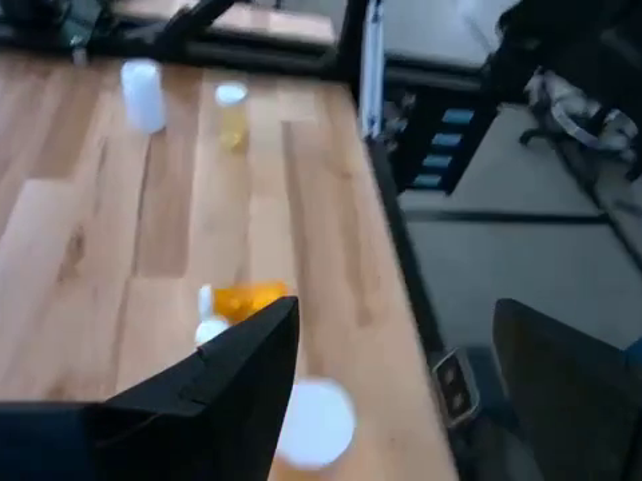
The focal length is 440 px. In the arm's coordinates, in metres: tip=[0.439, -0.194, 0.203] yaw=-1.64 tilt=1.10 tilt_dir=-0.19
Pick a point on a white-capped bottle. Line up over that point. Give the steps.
White-capped bottle: pixel (316, 421)
Spot straight below the gripper: below the image
Error right in the image ≈ -0.003 m
Error up in the image ≈ 0.027 m
Image right, in the arm's axes = (cos(yaw), sin(yaw)) = (cos(-1.64), sin(-1.64)) = (-0.069, -0.998)
Image up, in the arm's axes = (-sin(yaw), cos(yaw)) = (0.998, -0.069)
Move = error right × image right + error up × image up = -0.003 × (-0.069, -0.998) + 0.027 × (0.998, -0.069) = (0.027, 0.001) m
New position = tip + move = (0.439, -0.194) + (0.027, 0.001) = (0.466, -0.193) m
Distance to move = √(0.027² + 0.001²) = 0.027 m
Already lined up (within 0.02 m)? 0.027 ≥ 0.02, so no
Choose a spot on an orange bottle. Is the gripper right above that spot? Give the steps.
Orange bottle: pixel (252, 297)
Spot straight below the gripper: below the image
Error right in the image ≈ -0.053 m
Error up in the image ≈ 0.131 m
Image right, in the arm's axes = (cos(yaw), sin(yaw)) = (cos(-1.64), sin(-1.64)) = (-0.069, -0.998)
Image up, in the arm's axes = (-sin(yaw), cos(yaw)) = (0.998, -0.069)
Move = error right × image right + error up × image up = -0.053 × (-0.069, -0.998) + 0.131 × (0.998, -0.069) = (0.134, 0.044) m
New position = tip + move = (0.439, -0.194) + (0.134, 0.044) = (0.573, -0.150) m
Distance to move = √(0.134² + 0.044²) = 0.141 m
Lined up (within 0.02 m)? 0.141 ≥ 0.02, so no
